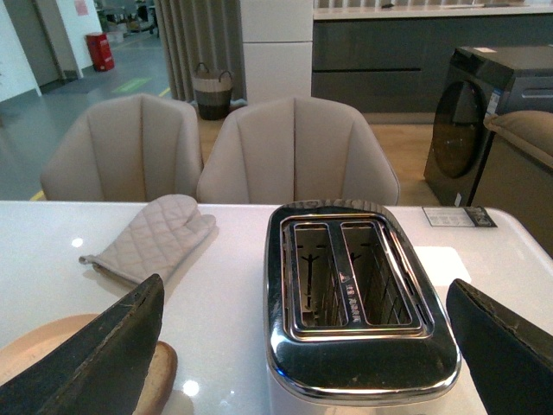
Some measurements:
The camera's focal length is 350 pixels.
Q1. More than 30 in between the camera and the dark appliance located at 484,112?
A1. Yes.

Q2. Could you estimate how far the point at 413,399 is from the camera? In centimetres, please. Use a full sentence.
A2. The point at 413,399 appears at a camera distance of 23.4 cm.

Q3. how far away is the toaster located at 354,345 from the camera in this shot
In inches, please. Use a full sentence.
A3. The depth of the toaster located at 354,345 is 10.2 in.

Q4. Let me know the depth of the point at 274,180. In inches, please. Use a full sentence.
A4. The point at 274,180 appears at a camera distance of 36.5 in.

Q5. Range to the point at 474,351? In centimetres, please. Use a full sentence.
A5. Seen from the camera, the point at 474,351 lies at a depth of 8.8 cm.

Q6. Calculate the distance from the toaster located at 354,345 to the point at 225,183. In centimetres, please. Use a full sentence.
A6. The distance separating the toaster located at 354,345 and the point at 225,183 is roughly 65.5 cm.

